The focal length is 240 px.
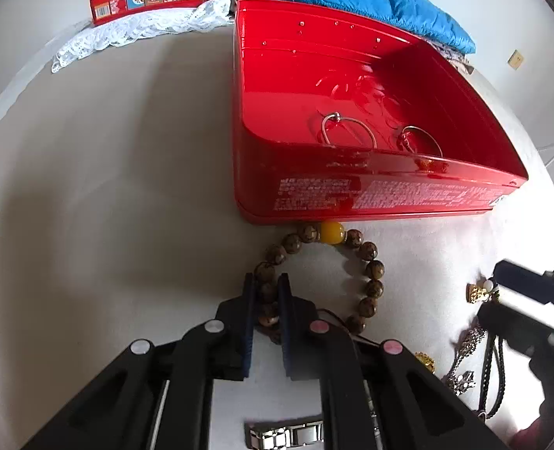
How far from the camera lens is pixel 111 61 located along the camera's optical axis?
0.200 m

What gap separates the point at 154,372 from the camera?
0.195 ft

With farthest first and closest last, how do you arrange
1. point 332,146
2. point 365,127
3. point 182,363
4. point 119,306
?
1. point 365,127
2. point 119,306
3. point 332,146
4. point 182,363

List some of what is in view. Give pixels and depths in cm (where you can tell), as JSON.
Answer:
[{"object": "gold charm", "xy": [478, 291]}, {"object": "metal watch band", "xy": [285, 434]}, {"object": "brown wooden bead bracelet", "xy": [377, 270]}, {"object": "red tin", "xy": [343, 198], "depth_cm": 11.7}]

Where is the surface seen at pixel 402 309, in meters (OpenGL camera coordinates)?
(0.080, -0.053, -0.129)

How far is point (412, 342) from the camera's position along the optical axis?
0.398 ft

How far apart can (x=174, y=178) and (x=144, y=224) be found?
0.118ft

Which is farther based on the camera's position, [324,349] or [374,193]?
[374,193]

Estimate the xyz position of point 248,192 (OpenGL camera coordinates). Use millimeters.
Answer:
(-13, 15, -112)

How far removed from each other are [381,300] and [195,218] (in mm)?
121

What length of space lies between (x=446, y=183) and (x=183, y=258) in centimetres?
15.6

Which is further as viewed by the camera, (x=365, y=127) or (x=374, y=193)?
(x=365, y=127)

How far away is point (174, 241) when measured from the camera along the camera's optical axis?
127mm

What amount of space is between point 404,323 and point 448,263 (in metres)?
0.064

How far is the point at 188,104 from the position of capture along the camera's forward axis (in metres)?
0.172

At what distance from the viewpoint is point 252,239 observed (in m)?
0.134

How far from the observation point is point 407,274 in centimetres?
13.9

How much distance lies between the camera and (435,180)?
10.9cm
